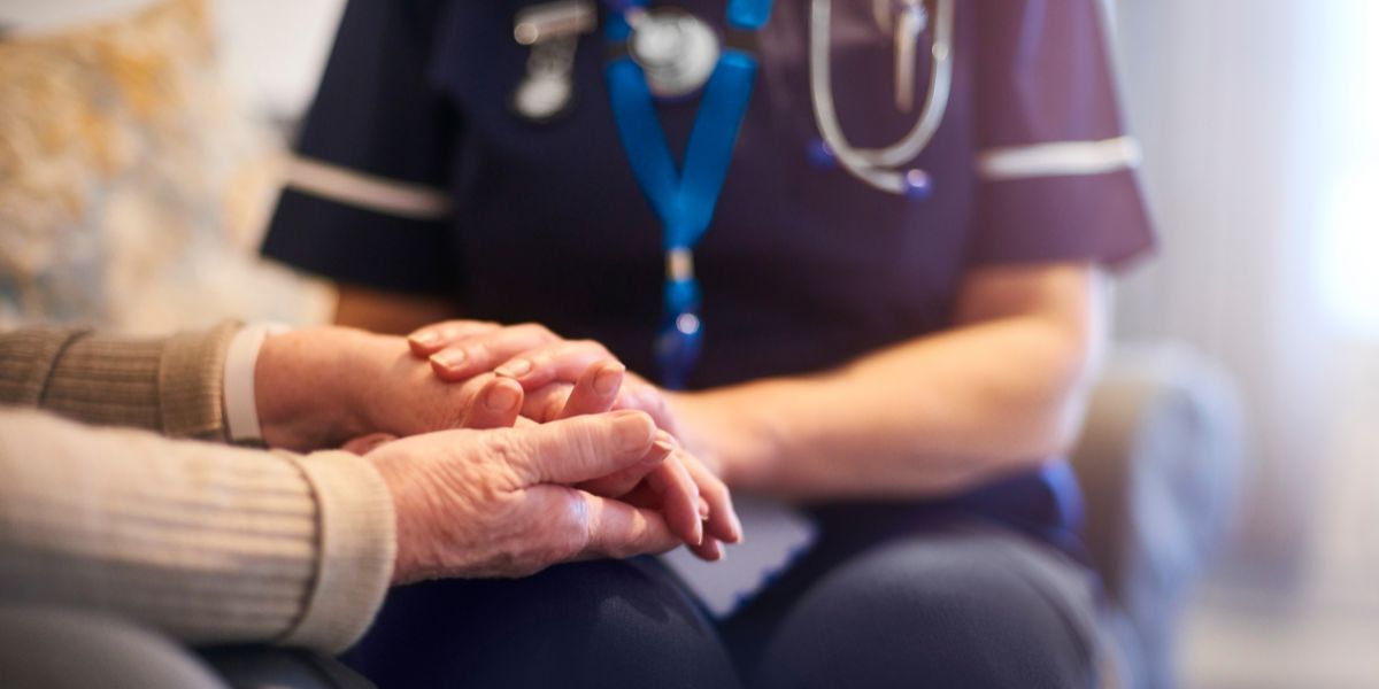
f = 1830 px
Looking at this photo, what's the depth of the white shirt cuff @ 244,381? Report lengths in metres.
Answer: The camera is 1.006 metres from the white shirt cuff @ 244,381.
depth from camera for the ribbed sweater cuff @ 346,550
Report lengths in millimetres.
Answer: The depth is 829 millimetres.
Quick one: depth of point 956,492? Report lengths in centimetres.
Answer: About 123.5 centimetres.
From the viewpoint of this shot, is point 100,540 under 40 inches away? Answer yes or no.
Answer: Yes.
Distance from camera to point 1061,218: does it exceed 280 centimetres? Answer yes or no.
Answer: No.
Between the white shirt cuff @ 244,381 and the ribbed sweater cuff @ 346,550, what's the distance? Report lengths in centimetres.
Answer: My estimate is 21.1 centimetres.
